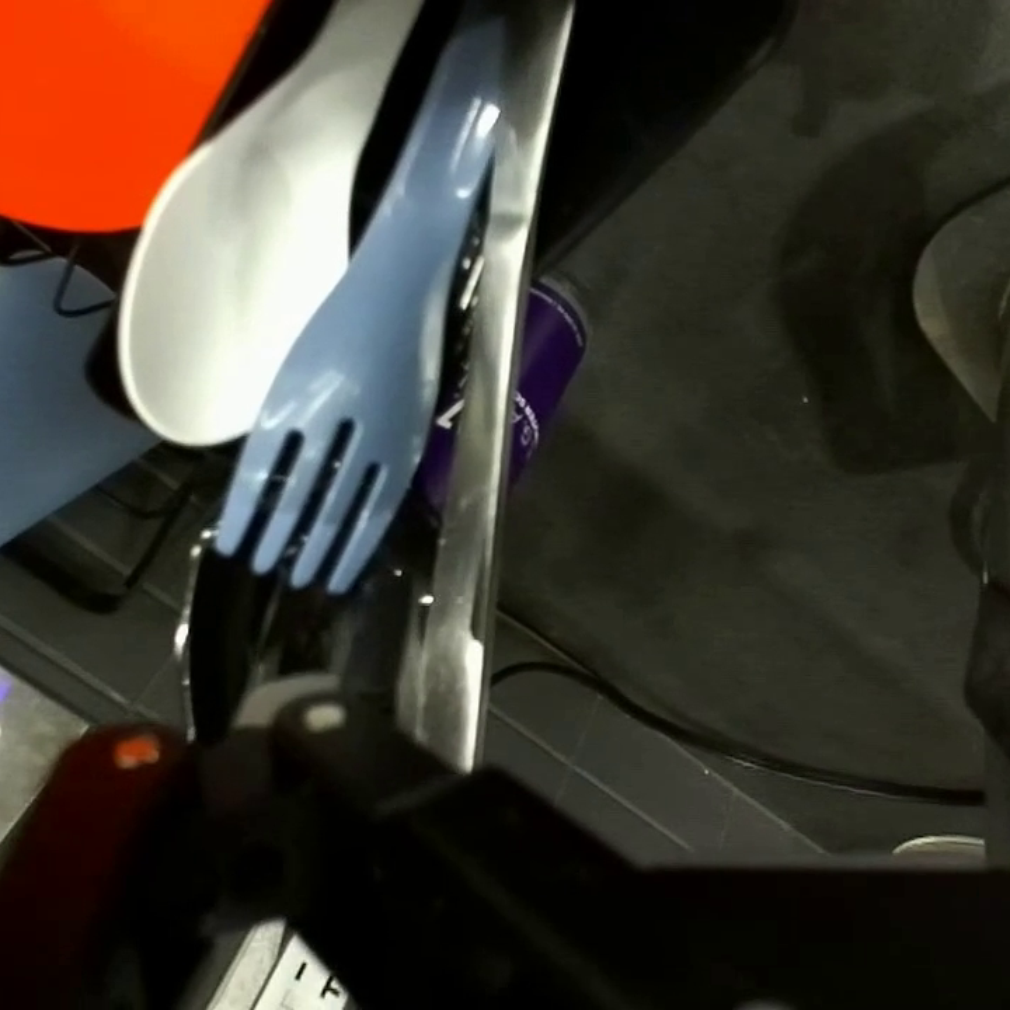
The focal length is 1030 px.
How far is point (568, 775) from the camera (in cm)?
51.9
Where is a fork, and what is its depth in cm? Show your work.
Position in the image: (376, 337)
Edge pixels: (274, 571), (493, 133)
Apparent span = sqrt((493 - 274)^2 + (571 - 133)^2) = 490 px
Physical span ≈ 8.3 cm
Depth = focal length * physical span / apparent span = 1030 * 8.3 / 490 = 17.4 cm
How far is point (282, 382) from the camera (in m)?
0.164
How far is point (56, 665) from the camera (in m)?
0.424
